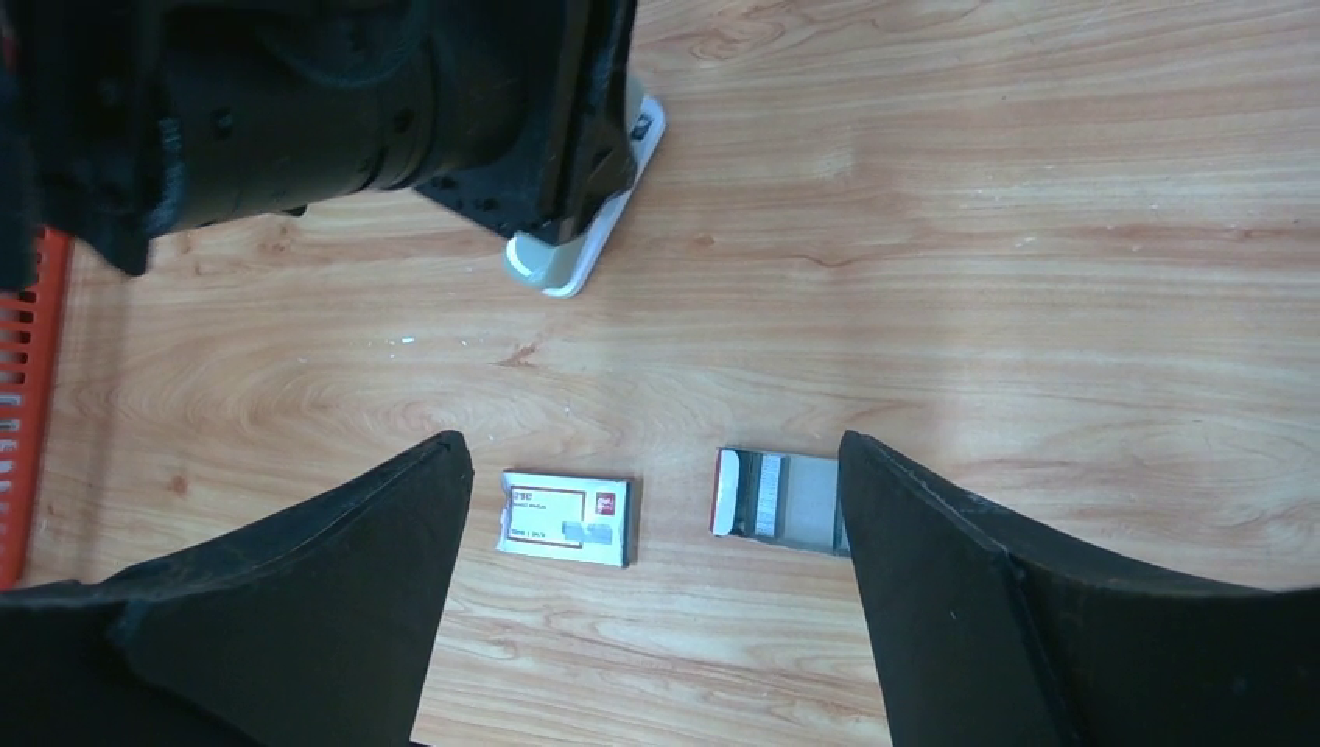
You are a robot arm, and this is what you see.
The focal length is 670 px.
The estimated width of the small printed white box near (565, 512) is four centimetres.
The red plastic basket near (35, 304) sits forty-six centimetres from the camera.
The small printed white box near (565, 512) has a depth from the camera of thirty-two centimetres.
